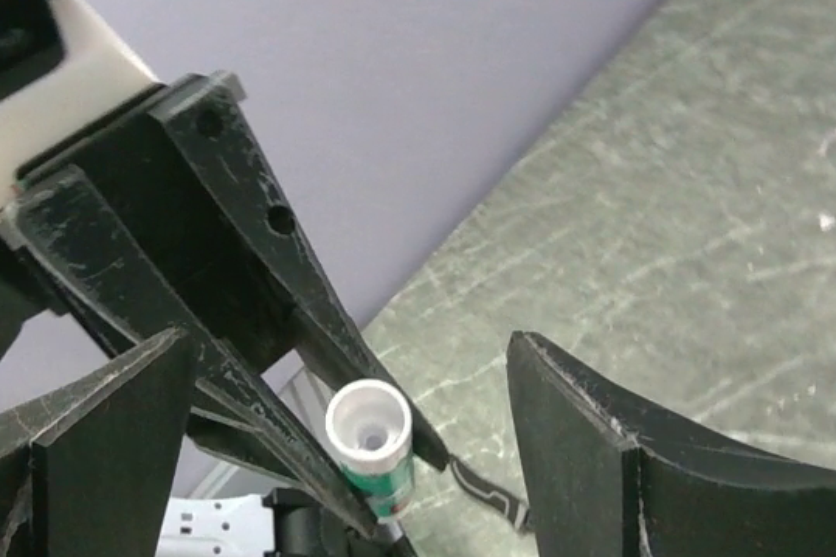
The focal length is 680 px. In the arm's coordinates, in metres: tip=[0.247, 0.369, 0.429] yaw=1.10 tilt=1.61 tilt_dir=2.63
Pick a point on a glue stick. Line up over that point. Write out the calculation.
Glue stick: pixel (368, 416)
Going straight down, the gripper lands: below the image
Gap right in the image ≈ -0.014 m
Gap up in the image ≈ -0.003 m
Image right, in the arm's axes = (cos(yaw), sin(yaw)) = (cos(1.10), sin(1.10)) = (0.454, 0.891)
Image up, in the arm's axes = (-sin(yaw), cos(yaw)) = (-0.891, 0.454)
Move = gap right × image right + gap up × image up = -0.014 × (0.454, 0.891) + (-0.003) × (-0.891, 0.454) = (-0.004, -0.014) m
Target = tip + move = (0.247, 0.369) + (-0.004, -0.014) = (0.243, 0.355) m
Length of the move = √((-0.004)² + (-0.014)²) = 0.015 m
Already lined up (within 0.02 m)? 0.015 < 0.02, so yes
